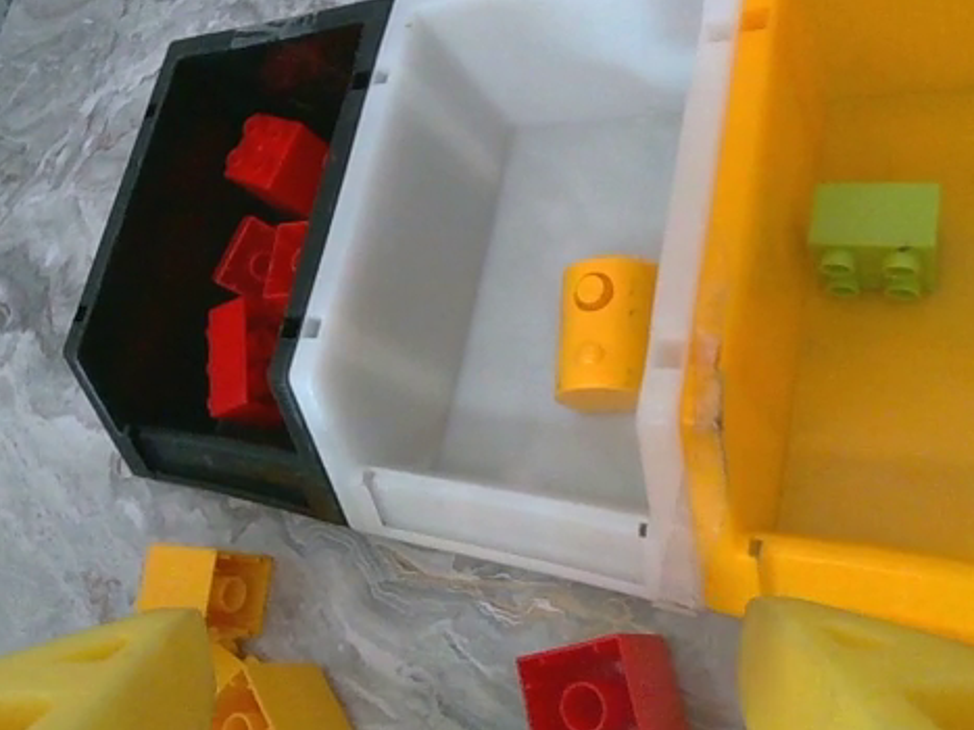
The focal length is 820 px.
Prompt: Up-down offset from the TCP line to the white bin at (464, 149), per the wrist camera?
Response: Up: 5 mm.

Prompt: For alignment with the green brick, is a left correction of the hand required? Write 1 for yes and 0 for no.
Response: 0

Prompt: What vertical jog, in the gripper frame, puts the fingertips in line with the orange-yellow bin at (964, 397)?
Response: Down: 39 mm.

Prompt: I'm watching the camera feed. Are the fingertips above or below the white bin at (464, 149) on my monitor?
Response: Below.

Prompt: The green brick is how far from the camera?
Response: Approx. 217 mm.

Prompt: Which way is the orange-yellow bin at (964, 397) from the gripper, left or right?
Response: Right.

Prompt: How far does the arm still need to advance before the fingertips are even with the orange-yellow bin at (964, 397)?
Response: Approx. 124 mm.

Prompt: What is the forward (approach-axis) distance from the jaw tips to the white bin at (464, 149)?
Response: Approx. 236 mm.

